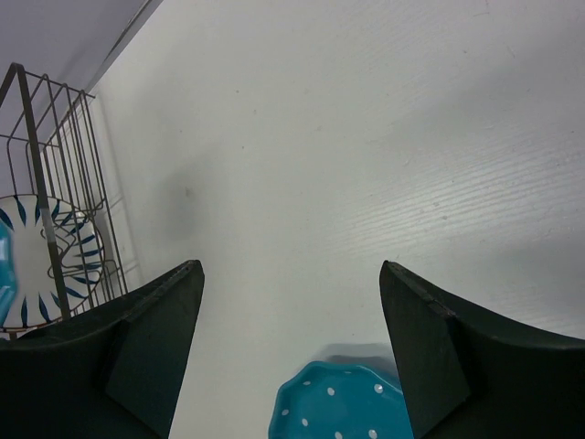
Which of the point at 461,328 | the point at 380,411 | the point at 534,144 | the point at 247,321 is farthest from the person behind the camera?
the point at 247,321

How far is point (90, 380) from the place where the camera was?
6.8 cm

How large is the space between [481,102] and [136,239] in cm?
47.5

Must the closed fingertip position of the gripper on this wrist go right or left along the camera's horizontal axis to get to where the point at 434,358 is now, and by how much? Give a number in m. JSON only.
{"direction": "right", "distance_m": 0.037}

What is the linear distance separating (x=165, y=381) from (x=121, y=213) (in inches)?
20.13

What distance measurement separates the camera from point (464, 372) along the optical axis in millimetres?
74

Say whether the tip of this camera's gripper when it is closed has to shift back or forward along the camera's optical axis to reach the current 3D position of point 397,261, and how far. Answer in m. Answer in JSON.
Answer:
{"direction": "forward", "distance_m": 0.132}

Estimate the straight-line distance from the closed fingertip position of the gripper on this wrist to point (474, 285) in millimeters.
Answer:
162

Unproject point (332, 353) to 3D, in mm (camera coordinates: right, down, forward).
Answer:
(39, 121, 323)

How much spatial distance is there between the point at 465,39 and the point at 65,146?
0.70 metres

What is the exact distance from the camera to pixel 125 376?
0.08 m

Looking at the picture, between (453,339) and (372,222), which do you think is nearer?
(453,339)

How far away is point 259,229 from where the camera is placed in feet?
1.23

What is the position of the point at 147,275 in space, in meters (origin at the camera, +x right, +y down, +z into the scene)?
(-0.205, 0.083, 0.519)

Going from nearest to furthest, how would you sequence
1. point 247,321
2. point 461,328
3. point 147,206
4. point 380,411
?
1. point 461,328
2. point 380,411
3. point 247,321
4. point 147,206

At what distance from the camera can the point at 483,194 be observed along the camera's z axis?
0.24 metres

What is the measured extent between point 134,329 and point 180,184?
39.1 cm

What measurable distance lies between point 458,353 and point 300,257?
0.27 metres

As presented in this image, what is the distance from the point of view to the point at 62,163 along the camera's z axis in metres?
0.68

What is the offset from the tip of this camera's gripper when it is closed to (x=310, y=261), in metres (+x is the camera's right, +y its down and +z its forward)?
(0.019, 0.019, 0.185)

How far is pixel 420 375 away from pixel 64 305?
0.46m

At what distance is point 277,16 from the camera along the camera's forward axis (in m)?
0.35

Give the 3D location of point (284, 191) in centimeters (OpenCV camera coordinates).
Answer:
(-0.4, -2.6, 35.1)

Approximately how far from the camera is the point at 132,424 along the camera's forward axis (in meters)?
0.09

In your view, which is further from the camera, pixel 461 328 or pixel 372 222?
pixel 372 222

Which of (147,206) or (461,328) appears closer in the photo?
(461,328)

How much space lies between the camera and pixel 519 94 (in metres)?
0.23
